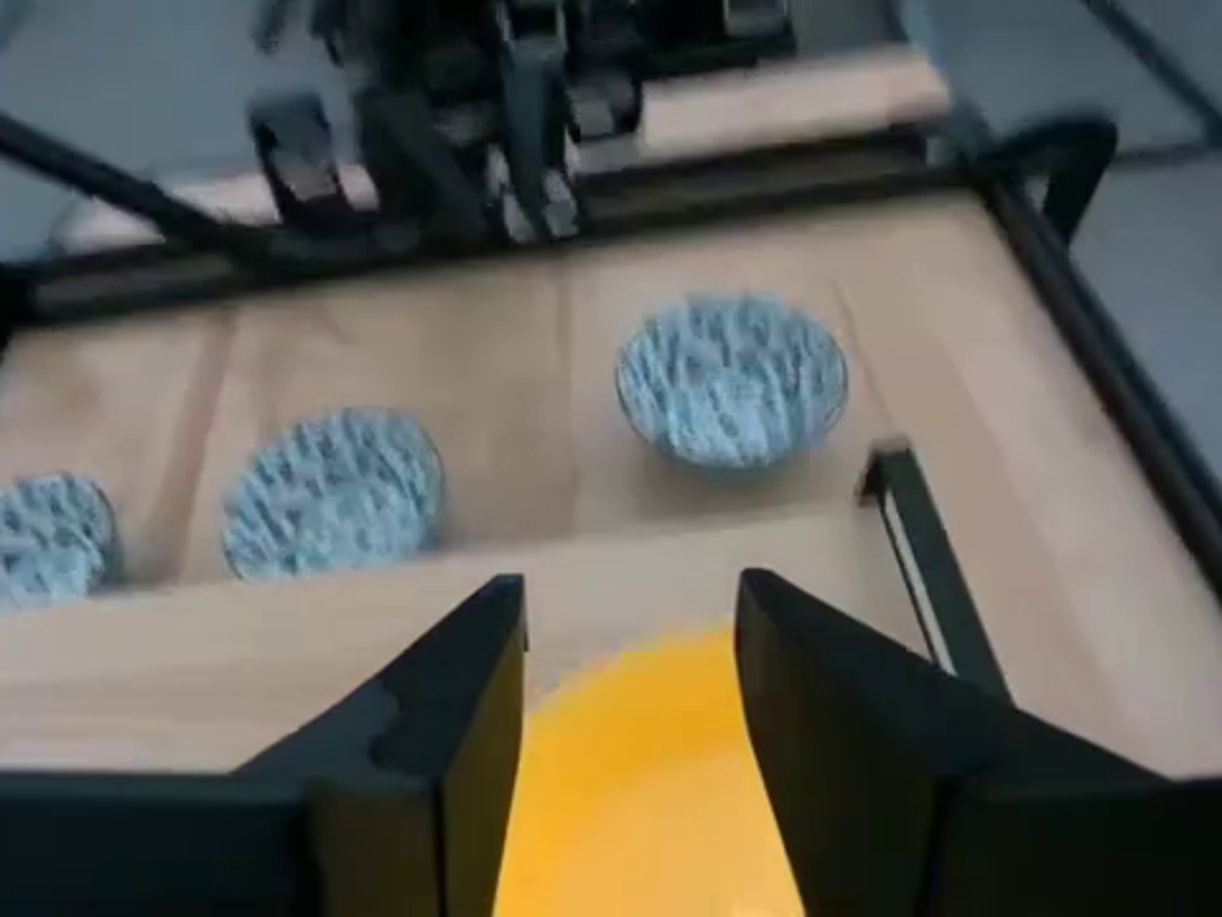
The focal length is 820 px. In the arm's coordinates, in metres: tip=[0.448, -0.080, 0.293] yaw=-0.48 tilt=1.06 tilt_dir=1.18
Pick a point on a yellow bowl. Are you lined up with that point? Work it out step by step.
Yellow bowl: at (632, 780)
Where the gripper would land if lowered vertically: (656, 814)
Gap right in the image ~ -0.005 m
Gap up in the image ~ 0.008 m
Image right, in the arm's axes = (cos(yaw), sin(yaw)) = (cos(-0.48), sin(-0.48)) = (0.887, -0.462)
Image up, in the arm's axes = (-sin(yaw), cos(yaw)) = (0.462, 0.887)
Move = gap right * image right + gap up * image up = -0.005 * (0.887, -0.462) + 0.008 * (0.462, 0.887) = (-0.001, 0.009) m
New position = tip + move = (0.448, -0.080) + (-0.001, 0.009) = (0.447, -0.071) m
Distance to move = sqrt((-0.001)**2 + 0.009**2) = 0.009 m
Lined up (within 0.02 m)? 0.009 < 0.02, so yes
